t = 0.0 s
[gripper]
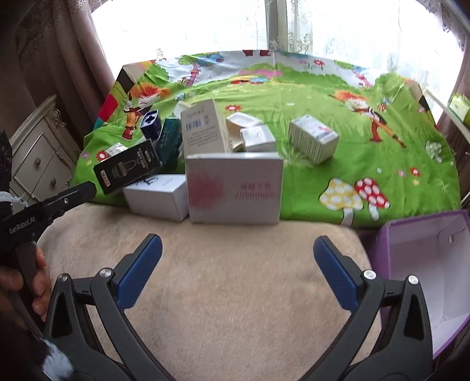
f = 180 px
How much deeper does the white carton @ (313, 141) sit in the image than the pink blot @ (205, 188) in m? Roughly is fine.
approx. 0.07 metres
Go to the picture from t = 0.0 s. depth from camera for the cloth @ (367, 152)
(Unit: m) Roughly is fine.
approx. 0.25 metres
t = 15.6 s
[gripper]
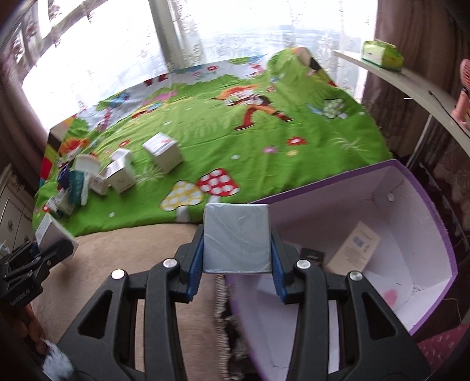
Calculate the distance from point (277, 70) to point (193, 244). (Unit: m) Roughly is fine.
approx. 0.53 metres
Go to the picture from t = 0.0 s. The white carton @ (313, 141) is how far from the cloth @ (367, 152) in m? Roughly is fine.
approx. 0.12 metres
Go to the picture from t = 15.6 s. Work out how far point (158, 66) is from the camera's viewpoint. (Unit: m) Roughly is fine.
approx. 0.57 metres
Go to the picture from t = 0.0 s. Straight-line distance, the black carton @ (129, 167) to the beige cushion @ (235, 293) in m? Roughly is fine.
approx. 0.18 metres
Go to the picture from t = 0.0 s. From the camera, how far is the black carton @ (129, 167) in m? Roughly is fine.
approx. 0.19 metres
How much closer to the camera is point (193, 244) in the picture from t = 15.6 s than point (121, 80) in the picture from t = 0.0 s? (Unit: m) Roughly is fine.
0.26 metres
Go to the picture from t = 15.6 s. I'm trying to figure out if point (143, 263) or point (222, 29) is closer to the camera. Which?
point (143, 263)
